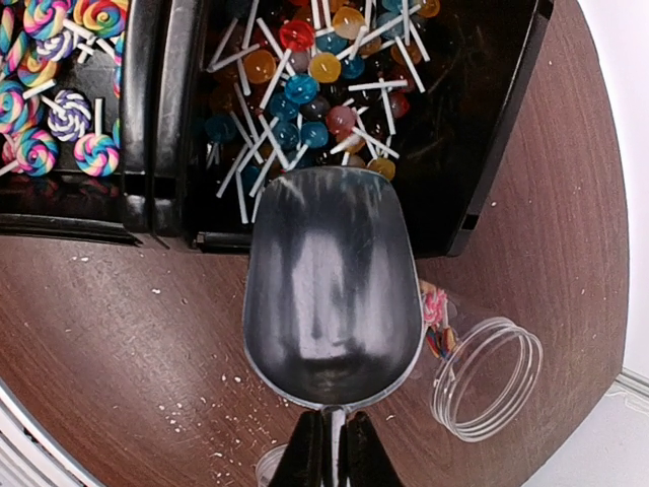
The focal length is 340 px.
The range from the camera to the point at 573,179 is 31.3cm.
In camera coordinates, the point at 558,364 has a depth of 36.7cm.
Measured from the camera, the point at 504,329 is 14.5cm away.
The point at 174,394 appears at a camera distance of 20.6cm.
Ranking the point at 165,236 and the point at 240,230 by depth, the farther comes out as the point at 240,230.
